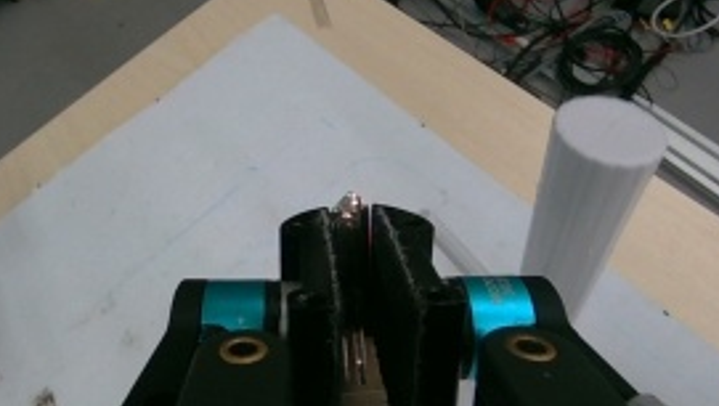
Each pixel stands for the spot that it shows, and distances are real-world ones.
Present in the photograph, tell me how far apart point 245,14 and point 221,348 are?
0.54 metres

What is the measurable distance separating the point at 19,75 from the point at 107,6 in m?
0.32

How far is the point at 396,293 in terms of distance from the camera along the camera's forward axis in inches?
3.57

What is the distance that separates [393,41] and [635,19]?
38.28 inches

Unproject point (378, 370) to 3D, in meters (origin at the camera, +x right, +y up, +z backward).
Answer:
(0.003, -0.030, -0.103)

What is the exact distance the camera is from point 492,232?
38.8 cm

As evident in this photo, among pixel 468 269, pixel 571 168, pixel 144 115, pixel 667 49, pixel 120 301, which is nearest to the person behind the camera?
pixel 571 168

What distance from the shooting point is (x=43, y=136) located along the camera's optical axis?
1.735ft

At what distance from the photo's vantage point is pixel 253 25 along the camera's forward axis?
555 mm

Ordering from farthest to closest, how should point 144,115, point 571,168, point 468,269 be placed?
1. point 144,115
2. point 468,269
3. point 571,168

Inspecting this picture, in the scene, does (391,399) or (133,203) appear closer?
(391,399)

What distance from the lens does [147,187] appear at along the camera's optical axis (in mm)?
453

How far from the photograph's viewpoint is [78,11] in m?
1.67

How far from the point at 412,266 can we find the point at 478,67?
0.42 metres

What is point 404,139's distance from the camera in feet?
1.43

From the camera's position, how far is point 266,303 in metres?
0.09

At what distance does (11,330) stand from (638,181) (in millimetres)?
440

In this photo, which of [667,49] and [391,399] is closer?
[391,399]

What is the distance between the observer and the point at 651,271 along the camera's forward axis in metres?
0.37

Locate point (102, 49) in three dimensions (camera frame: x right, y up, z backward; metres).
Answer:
(-0.722, 0.434, -1.567)

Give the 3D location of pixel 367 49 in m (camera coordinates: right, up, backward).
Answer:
(0.005, 0.131, -0.506)

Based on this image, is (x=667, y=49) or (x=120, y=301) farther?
(x=667, y=49)

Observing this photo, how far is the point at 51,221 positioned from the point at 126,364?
15.3 centimetres
